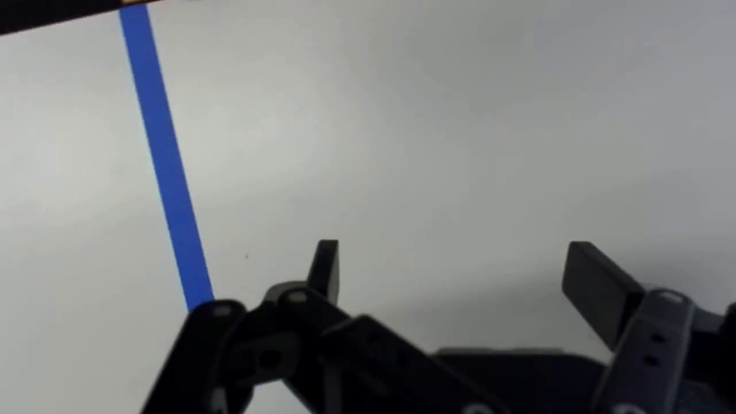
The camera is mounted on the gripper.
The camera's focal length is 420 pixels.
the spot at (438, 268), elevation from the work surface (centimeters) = 0.0
